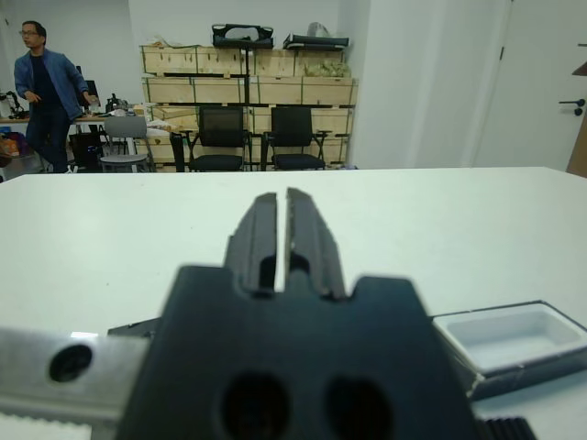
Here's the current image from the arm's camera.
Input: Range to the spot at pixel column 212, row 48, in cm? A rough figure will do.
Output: Somewhere near 260cm.
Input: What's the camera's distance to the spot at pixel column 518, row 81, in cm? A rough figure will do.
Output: The depth is 231cm.
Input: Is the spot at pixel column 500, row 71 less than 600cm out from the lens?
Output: yes
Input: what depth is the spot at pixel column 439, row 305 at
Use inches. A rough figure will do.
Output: It's roughly 10in from the lens.
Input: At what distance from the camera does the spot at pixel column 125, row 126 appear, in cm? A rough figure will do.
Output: Maybe 242cm.
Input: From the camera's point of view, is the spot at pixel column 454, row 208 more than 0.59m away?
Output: no
